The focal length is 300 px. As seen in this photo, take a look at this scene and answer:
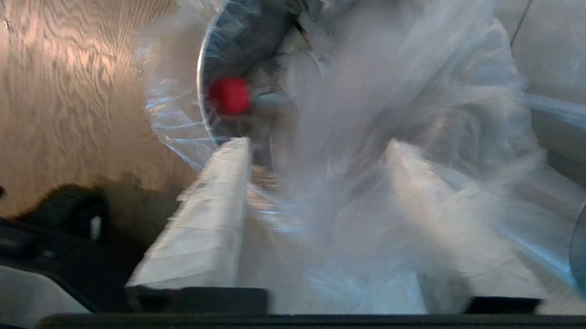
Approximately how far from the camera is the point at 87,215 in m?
0.529

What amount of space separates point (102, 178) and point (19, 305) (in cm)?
27.4

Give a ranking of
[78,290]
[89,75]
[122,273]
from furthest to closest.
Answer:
[89,75] > [122,273] > [78,290]

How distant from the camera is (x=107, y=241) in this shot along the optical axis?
55.7cm

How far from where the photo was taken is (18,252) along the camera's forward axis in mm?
381

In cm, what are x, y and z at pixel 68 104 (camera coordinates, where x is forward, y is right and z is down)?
(55.6, -42.9, -11.6)

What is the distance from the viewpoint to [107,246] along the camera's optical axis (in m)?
0.535

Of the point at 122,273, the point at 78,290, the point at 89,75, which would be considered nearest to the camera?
the point at 78,290

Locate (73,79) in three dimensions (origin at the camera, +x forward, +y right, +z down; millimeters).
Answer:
(542, -409, -160)

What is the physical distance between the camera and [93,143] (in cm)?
57.5

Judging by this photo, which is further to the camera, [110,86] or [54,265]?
[110,86]

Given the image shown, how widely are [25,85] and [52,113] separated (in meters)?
0.065

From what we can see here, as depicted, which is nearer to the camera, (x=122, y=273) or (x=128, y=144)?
(x=122, y=273)

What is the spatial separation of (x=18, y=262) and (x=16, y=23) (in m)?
0.427

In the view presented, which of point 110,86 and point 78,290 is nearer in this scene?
point 78,290

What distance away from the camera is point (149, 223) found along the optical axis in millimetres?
618

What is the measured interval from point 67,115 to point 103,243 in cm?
25.5

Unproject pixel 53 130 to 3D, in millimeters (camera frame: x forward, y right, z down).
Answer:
(572, -470, -70)

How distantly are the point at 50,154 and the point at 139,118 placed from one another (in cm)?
20.9

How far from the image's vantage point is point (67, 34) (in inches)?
20.46

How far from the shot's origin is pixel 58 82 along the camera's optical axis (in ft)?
1.788

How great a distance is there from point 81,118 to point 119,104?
0.085 meters

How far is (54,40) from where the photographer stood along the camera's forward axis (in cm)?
52.4
